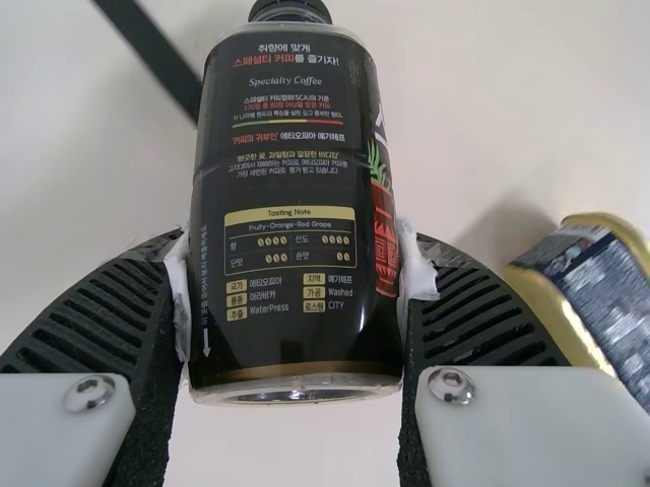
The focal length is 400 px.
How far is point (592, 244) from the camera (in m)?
0.19
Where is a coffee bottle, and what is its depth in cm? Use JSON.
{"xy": [289, 194], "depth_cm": 9.6}
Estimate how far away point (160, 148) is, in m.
0.21
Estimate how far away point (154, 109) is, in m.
0.21
